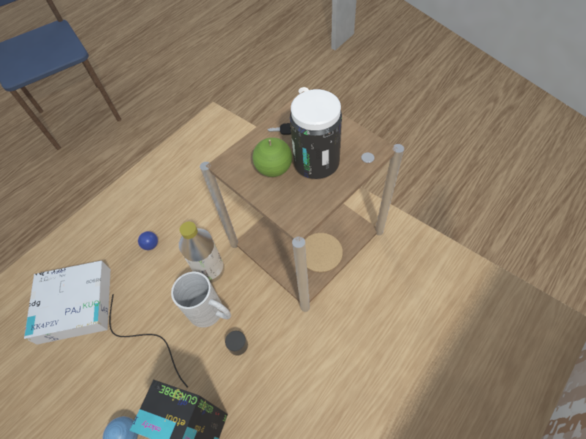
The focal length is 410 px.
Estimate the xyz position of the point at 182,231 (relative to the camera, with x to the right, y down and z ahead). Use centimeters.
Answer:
(-20.0, 2.2, 74.4)

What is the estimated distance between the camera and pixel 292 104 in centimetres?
57.8

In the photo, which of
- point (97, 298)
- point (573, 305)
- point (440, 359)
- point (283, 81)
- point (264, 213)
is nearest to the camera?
point (264, 213)

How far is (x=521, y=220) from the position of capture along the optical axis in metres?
1.98

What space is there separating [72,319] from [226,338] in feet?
1.01

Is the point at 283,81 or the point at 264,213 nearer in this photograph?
the point at 264,213

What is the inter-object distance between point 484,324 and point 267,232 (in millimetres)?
478

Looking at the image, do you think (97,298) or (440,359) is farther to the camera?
(97,298)

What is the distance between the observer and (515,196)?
205.7 cm

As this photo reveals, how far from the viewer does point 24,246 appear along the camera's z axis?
207.6 centimetres

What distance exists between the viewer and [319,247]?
89.1 centimetres

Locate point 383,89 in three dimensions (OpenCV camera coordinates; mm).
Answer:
(552, -794, 2520)

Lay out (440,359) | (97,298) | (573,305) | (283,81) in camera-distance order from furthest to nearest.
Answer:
(283,81), (573,305), (97,298), (440,359)

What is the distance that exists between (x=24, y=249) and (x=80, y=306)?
1.55m

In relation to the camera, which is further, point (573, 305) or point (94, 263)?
point (573, 305)

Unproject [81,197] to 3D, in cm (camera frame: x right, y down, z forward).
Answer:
(-113.6, -12.0, 221.9)

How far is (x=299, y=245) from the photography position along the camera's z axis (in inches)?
23.62

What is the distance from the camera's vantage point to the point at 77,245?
948 millimetres

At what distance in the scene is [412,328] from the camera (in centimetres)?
80.2

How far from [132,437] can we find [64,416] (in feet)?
0.52

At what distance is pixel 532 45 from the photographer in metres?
2.36

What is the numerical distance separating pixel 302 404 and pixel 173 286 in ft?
1.04

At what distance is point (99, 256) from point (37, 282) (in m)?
0.13
